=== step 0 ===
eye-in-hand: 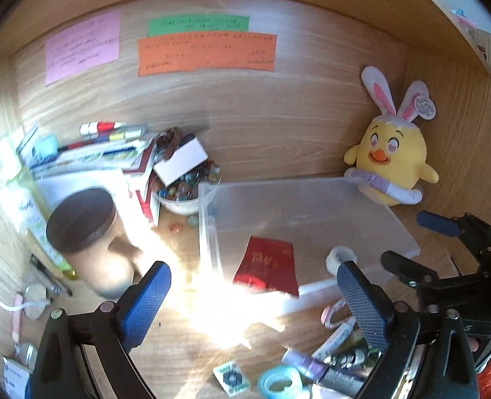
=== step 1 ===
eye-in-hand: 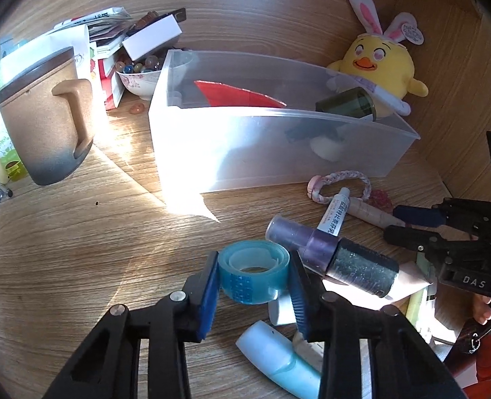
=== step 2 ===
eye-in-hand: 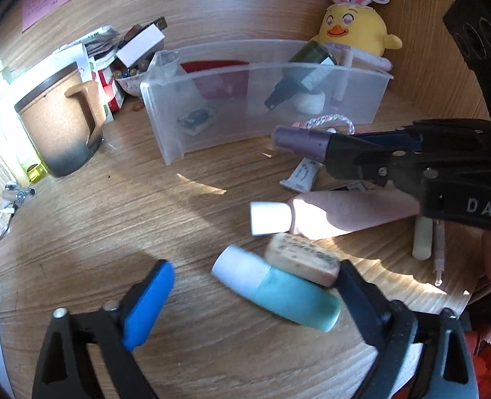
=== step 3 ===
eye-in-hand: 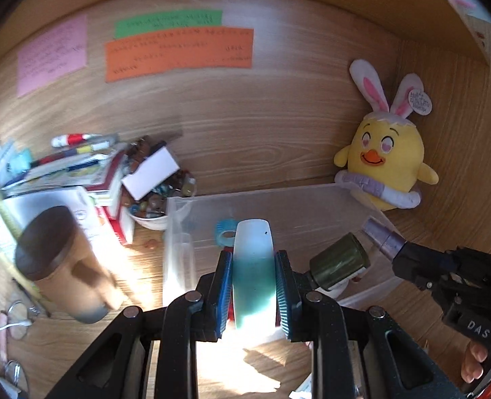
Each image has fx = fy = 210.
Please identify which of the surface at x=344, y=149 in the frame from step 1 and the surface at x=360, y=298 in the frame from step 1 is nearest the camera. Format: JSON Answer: {"answer": "surface at x=360, y=298 in the frame from step 1"}
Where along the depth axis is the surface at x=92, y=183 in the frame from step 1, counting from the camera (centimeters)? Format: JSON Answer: {"answer_cm": 15.1}
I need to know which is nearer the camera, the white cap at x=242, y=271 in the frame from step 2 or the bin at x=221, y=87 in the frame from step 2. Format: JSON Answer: {"answer": "white cap"}
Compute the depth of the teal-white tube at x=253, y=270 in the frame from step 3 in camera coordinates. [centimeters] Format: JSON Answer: {"answer_cm": 10.7}
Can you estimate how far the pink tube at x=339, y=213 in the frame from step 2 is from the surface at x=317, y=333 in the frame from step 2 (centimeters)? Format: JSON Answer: {"answer_cm": 7.1}
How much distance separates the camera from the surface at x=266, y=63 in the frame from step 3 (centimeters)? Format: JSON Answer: {"answer_cm": 25.9}
